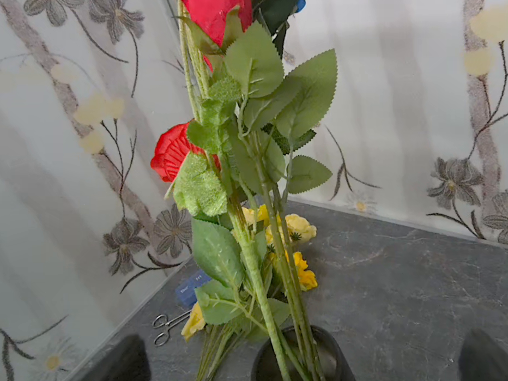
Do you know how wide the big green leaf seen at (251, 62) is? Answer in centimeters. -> 3.1 cm
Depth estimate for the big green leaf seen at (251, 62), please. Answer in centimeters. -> 21.5 cm
